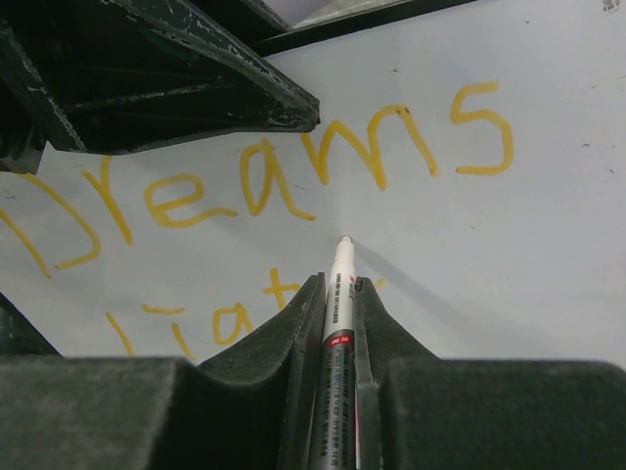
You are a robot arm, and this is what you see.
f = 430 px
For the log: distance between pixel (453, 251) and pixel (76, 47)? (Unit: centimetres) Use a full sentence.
Pixel (453, 251) and pixel (76, 47) sit about 16.1 cm from each other.
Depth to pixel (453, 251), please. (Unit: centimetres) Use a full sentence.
Measured from the camera, pixel (453, 251) is 19.5 cm away.
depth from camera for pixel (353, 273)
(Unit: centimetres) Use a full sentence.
The distance between the lens and pixel (353, 273) is 15.8 cm.
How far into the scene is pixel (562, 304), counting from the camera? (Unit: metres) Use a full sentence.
The range from the camera to pixel (562, 304) is 0.207 m.
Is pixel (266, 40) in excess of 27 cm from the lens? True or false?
False.
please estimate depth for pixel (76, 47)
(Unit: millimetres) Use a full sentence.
The distance between the lens and pixel (76, 47) is 128 mm.
